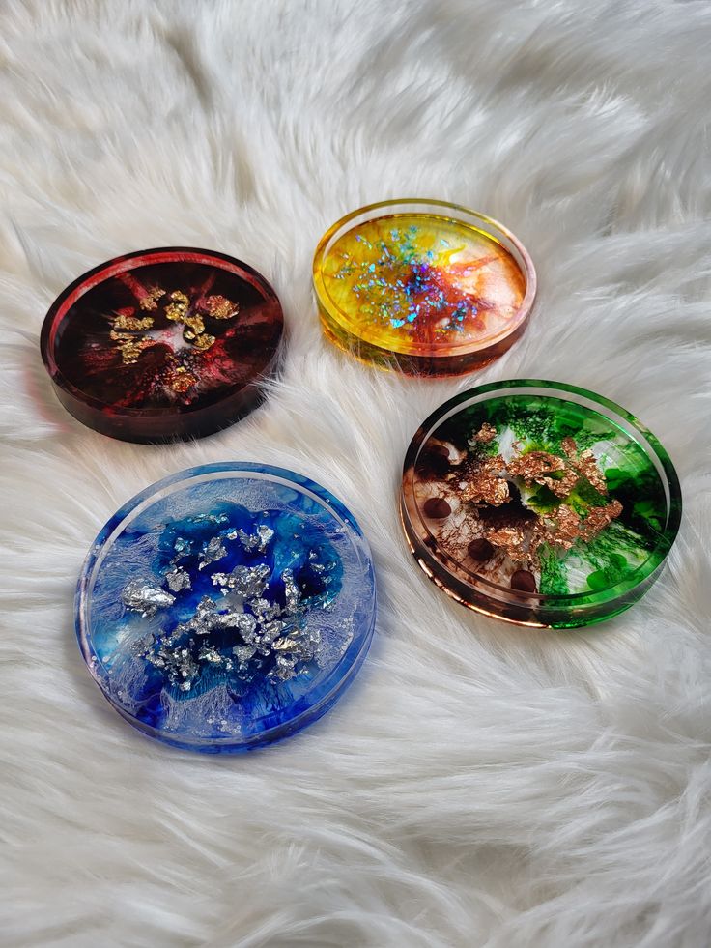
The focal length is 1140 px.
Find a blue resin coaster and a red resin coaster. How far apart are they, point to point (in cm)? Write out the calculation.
Blue resin coaster: pixel (227, 605), depth ≈ 39.6 cm
Red resin coaster: pixel (162, 344), depth ≈ 46.0 cm
Offset across the image ≈ 10.3 cm
Depth offset = 46.0 - 39.6 = 6.4 cm
Straight-line distance = √(offset across the image² + depth offset²) = √(10.3² + 6.4²) = 12.1 cm
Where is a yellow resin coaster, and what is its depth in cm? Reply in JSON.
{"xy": [422, 286], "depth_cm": 47.8}
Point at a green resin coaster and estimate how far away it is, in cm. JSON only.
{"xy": [540, 502], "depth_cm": 42.0}
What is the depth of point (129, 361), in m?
0.454
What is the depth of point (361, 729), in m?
0.371
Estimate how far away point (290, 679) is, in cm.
38.0
